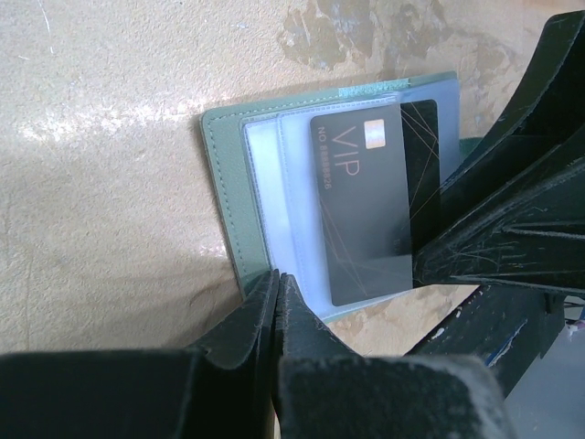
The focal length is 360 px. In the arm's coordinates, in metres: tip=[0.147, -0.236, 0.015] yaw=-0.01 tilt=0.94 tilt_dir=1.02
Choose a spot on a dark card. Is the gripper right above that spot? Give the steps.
Dark card: at (361, 210)
Going straight down, the gripper lands at: (272, 279)
Offset right in the picture ~ 0.031 m
Offset up in the picture ~ 0.029 m
Picture right, in the arm's axes = (cos(yaw), sin(yaw)) = (cos(-0.01), sin(-0.01)) = (1.000, -0.010)
Picture up, in the arm's axes = (-sin(yaw), cos(yaw)) = (0.010, 1.000)
Move = offset right * picture right + offset up * picture up = 0.031 * (1.000, -0.010) + 0.029 * (0.010, 1.000) = (0.031, 0.029) m
Goal = tip + move = (0.147, -0.236) + (0.031, 0.029) = (0.178, -0.207) m
Length of the move = sqrt(0.031**2 + 0.029**2) = 0.042 m
Lined up (within 0.02 m)? 0.042 >= 0.02, so no
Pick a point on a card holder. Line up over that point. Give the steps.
Card holder: at (227, 192)
Going straight down, the gripper lands at: (272, 279)
Offset right in the picture ~ -0.022 m
Offset up in the picture ~ 0.037 m
Picture right, in the arm's axes = (cos(yaw), sin(yaw)) = (cos(-0.01), sin(-0.01)) = (1.000, -0.010)
Picture up, in the arm's axes = (-sin(yaw), cos(yaw)) = (0.010, 1.000)
Move = offset right * picture right + offset up * picture up = -0.022 * (1.000, -0.010) + 0.037 * (0.010, 1.000) = (-0.022, 0.037) m
Goal = tip + move = (0.147, -0.236) + (-0.022, 0.037) = (0.125, -0.199) m
Length of the move = sqrt((-0.022)**2 + 0.037**2) = 0.043 m
Lined up to begin with (within 0.02 m)? 0.043 >= 0.02, so no
